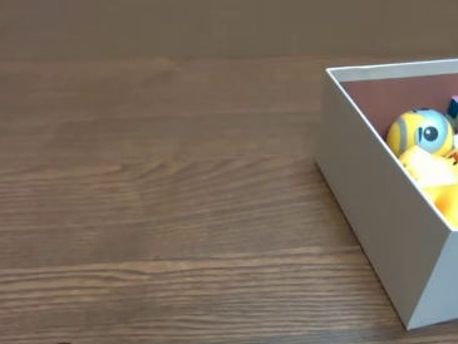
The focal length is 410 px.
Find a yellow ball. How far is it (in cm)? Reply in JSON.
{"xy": [420, 129], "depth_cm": 34.4}
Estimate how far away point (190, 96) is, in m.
0.483
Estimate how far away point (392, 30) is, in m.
0.575
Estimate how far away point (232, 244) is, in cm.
30.9
